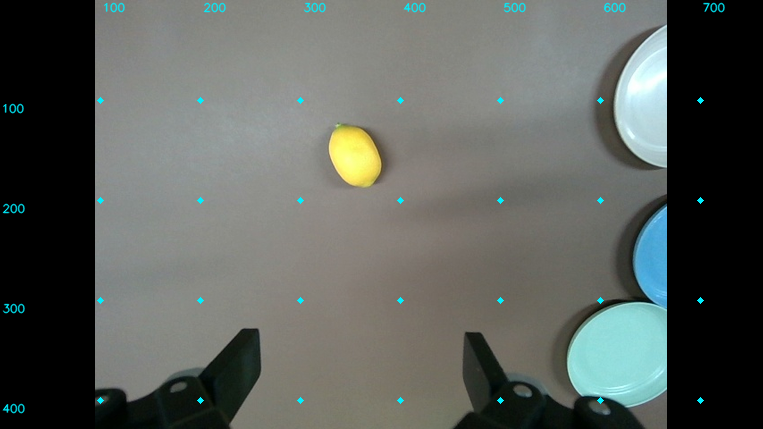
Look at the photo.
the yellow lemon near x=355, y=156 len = 4 inches.
